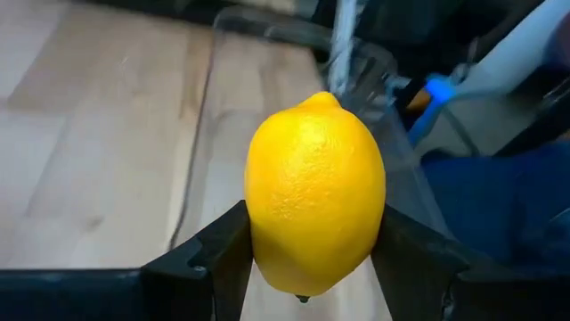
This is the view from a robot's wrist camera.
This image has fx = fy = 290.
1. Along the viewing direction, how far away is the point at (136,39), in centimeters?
35.7cm
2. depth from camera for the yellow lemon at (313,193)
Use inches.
3.2in
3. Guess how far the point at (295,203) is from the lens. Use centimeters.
8.3cm
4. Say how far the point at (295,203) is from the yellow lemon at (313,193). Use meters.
0.006m
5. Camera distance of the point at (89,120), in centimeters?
26.4cm
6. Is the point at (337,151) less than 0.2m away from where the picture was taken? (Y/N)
Y
